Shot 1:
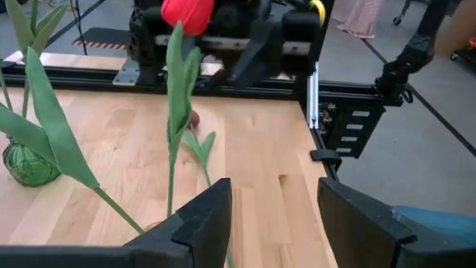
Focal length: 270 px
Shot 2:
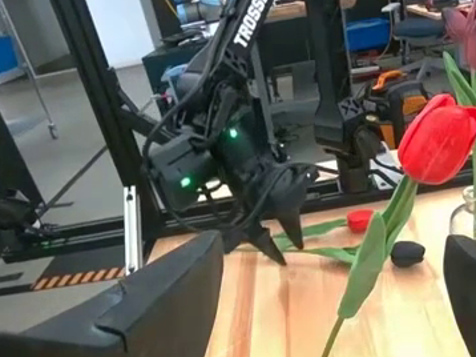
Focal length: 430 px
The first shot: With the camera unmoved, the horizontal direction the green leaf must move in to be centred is right.
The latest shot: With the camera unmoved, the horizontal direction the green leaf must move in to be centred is left.
